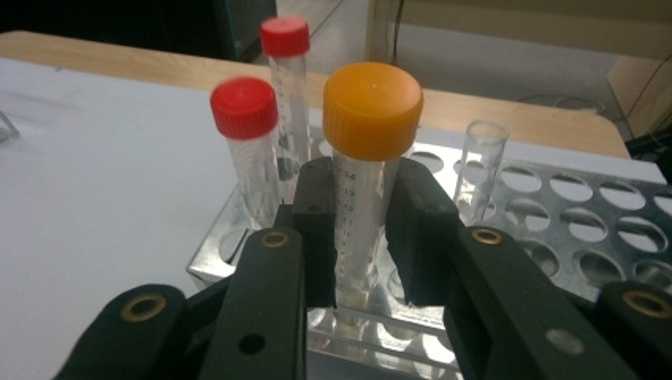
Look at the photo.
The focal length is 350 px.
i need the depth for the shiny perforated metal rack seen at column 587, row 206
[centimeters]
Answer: around 15.7 cm
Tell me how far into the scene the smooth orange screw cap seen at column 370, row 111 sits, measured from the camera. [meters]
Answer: around 0.065 m
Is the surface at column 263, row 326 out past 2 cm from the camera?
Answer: yes
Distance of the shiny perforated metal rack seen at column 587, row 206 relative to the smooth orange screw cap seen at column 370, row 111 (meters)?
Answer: around 0.144 m
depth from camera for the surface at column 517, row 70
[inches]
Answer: around 71.0 in
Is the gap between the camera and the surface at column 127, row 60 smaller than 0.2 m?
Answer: no
